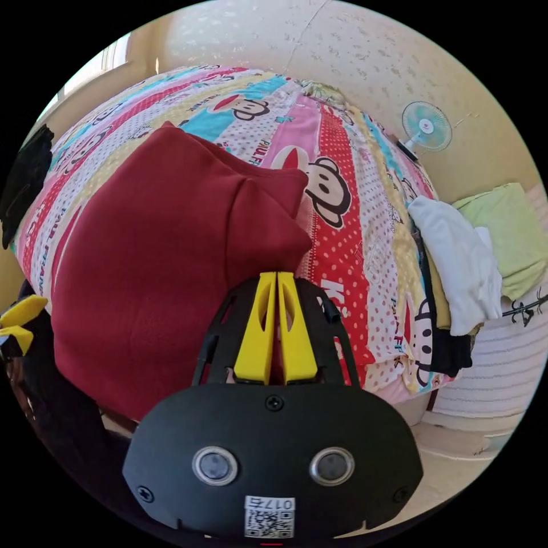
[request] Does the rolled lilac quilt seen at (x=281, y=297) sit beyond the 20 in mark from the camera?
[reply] Not in this picture.
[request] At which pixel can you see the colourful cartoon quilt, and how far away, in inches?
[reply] (x=342, y=251), 10 in
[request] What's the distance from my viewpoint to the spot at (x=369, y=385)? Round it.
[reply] 8 in.
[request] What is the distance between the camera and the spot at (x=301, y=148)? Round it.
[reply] 12 in.
